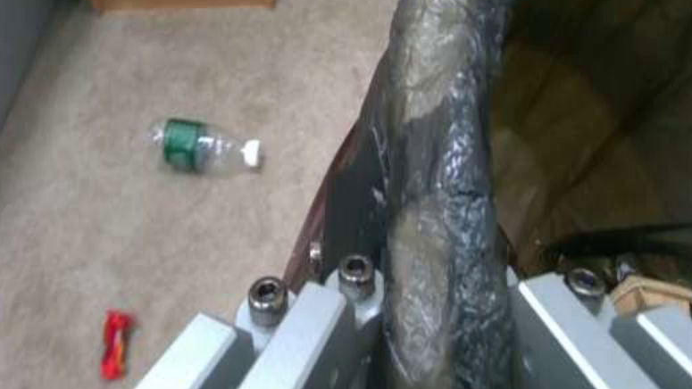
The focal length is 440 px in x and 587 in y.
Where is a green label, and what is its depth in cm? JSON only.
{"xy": [182, 145], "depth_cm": 66.4}
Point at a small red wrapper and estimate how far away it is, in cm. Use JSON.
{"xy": [115, 344], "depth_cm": 53.1}
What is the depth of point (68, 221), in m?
0.647
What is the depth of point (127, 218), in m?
0.648
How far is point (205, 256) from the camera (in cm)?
60.6
